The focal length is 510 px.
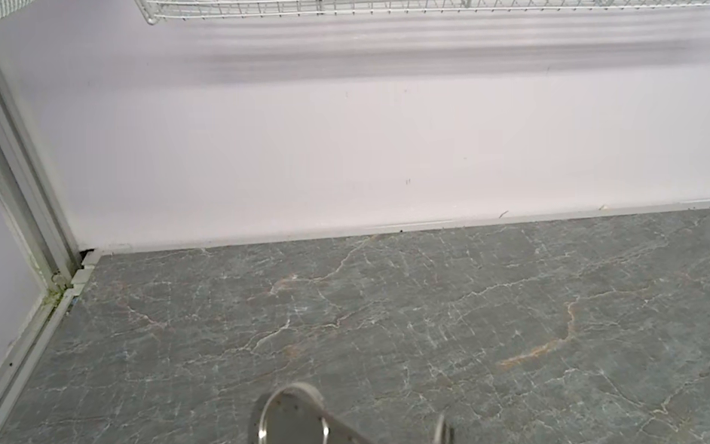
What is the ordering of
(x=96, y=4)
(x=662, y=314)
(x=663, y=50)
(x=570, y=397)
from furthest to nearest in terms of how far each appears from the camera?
(x=663, y=50), (x=96, y=4), (x=662, y=314), (x=570, y=397)

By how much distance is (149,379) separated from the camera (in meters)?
0.464

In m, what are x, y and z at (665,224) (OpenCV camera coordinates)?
(0.376, 0.003, 0.570)

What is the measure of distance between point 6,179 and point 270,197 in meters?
0.254

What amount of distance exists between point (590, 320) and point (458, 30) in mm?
302

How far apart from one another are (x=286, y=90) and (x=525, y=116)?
26.9cm

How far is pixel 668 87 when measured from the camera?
1.803 ft

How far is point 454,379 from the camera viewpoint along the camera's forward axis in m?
0.432

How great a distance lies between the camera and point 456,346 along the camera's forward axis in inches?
18.04

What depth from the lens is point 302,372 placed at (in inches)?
17.84

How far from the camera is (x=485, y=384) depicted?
42.5 centimetres

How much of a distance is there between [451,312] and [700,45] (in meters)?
0.398

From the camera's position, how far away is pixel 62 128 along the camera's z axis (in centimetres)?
55.6

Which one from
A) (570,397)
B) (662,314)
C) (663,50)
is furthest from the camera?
(663,50)

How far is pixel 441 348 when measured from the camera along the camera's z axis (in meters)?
0.458

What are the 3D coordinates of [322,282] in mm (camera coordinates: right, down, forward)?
(-29, 59, 540)

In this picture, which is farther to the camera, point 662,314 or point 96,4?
point 96,4

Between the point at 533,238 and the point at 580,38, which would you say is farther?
the point at 533,238

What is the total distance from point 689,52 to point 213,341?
1.903ft

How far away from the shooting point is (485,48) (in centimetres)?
52.4

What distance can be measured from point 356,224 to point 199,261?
0.585ft

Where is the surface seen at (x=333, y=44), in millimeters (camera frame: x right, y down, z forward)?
(-18, -168, 520)

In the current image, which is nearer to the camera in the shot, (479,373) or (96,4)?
(479,373)
